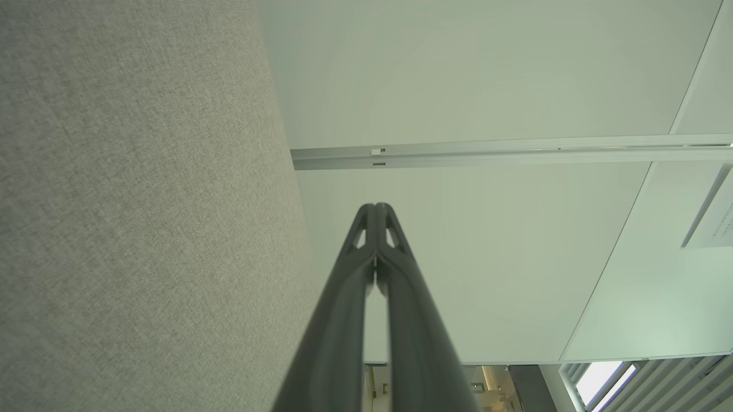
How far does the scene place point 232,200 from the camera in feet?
0.81

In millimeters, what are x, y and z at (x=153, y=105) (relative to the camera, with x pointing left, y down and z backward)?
(131, -53, -166)

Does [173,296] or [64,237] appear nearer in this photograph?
[64,237]

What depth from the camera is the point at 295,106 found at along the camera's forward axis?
68.6 centimetres

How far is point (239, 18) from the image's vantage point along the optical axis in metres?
0.28

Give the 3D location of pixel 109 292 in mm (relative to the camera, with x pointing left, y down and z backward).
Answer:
(133, 52, -136)

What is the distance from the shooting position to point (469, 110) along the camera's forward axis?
671 mm

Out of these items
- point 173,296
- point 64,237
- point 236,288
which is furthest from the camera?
point 236,288

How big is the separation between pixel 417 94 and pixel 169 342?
0.64 m

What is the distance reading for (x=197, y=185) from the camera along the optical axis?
0.666 ft

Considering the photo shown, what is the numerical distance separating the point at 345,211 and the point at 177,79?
682 mm

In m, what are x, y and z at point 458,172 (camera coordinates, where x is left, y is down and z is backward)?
(-0.250, -0.057, -0.766)

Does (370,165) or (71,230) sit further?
(370,165)

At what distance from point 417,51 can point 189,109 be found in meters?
0.54

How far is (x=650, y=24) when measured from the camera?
55.2cm

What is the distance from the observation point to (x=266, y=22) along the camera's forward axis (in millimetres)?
594

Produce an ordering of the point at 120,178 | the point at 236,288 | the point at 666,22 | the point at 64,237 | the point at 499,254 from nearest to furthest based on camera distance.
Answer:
the point at 64,237 < the point at 120,178 < the point at 236,288 < the point at 666,22 < the point at 499,254

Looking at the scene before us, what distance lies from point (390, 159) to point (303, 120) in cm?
24.8

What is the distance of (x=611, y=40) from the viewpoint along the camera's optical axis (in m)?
0.57

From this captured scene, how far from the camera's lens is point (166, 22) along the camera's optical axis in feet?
0.58

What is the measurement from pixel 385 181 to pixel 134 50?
2.187 feet

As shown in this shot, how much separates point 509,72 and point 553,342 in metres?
1.09

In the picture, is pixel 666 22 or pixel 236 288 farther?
pixel 666 22
